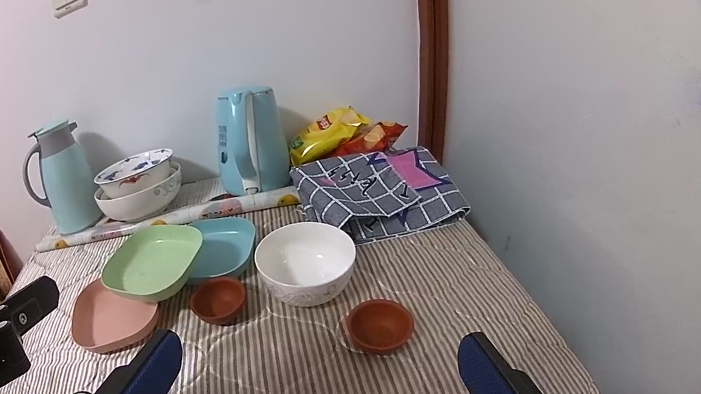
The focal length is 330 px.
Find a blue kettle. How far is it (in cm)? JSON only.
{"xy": [250, 138], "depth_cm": 54.1}
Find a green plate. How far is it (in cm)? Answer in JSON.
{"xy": [150, 266], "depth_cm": 42.8}
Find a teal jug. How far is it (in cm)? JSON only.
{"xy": [63, 164], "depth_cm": 50.5}
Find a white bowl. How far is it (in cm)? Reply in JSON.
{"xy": [303, 262], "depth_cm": 44.1}
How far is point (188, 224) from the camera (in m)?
0.57
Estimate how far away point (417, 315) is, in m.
0.38
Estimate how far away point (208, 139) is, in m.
0.69
